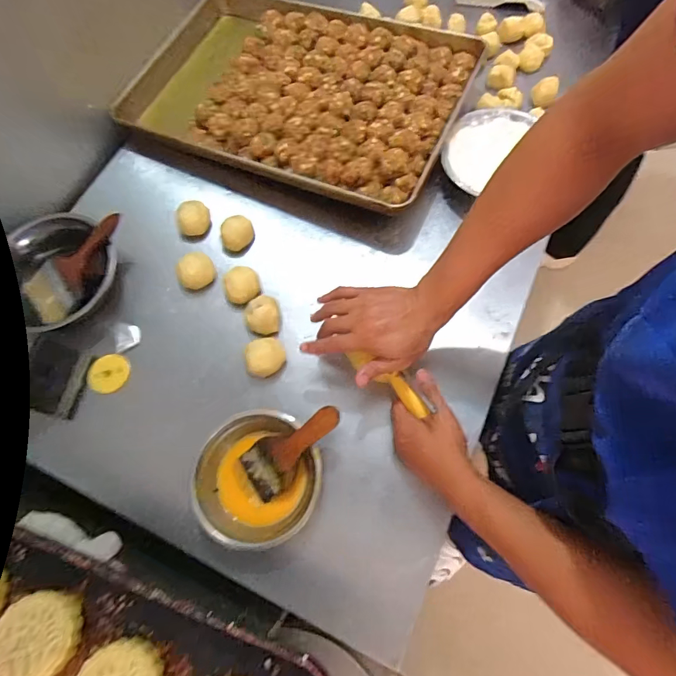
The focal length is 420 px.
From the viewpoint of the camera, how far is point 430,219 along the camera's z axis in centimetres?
70.3

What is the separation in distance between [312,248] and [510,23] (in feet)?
1.968

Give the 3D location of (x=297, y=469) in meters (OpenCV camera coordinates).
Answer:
(-0.053, 0.172, 0.548)

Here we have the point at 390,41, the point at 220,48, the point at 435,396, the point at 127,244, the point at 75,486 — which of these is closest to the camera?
the point at 435,396

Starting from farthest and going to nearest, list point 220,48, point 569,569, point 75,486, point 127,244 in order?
point 220,48, point 127,244, point 75,486, point 569,569

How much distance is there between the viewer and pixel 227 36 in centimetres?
85.7

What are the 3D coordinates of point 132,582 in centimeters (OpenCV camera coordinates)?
(-17.2, 20.5, 35.3)

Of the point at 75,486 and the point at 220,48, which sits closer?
the point at 75,486

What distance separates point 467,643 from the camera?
4.000 ft

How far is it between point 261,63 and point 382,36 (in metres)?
0.224

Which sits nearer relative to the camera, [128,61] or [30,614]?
[30,614]

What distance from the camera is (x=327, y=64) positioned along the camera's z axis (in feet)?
2.452

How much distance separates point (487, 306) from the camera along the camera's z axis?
0.660 meters

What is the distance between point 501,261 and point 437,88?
1.460 feet

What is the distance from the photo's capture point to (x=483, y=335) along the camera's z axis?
640 millimetres

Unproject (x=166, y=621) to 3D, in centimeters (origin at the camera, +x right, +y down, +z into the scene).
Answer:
(-15.4, 25.5, 37.9)

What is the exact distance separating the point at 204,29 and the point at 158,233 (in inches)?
17.84

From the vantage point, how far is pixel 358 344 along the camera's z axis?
52.5 centimetres

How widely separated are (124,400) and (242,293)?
237mm

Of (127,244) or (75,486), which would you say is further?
(127,244)

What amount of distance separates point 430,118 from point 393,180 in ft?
0.417

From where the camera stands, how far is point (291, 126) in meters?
0.703

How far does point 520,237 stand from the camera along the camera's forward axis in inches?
16.56
